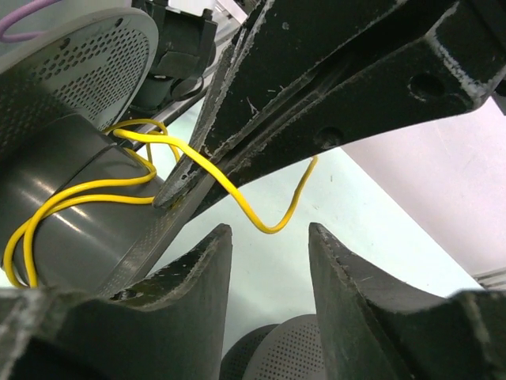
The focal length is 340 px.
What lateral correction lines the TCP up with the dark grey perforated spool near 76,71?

left 7.7 cm

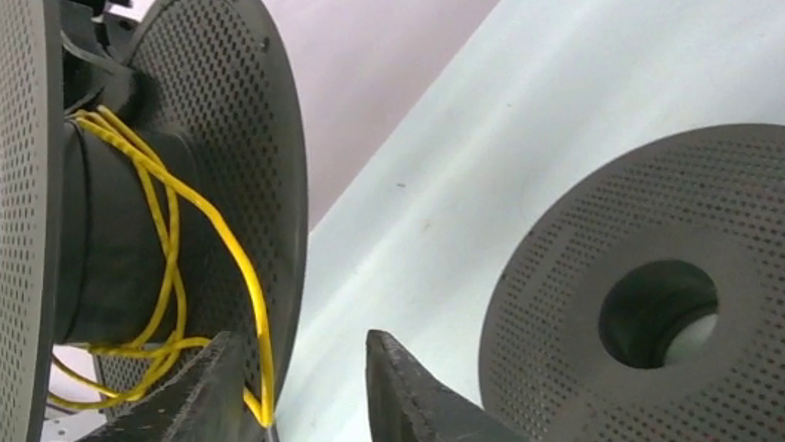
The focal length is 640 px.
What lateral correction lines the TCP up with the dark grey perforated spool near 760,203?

right 19.7 cm

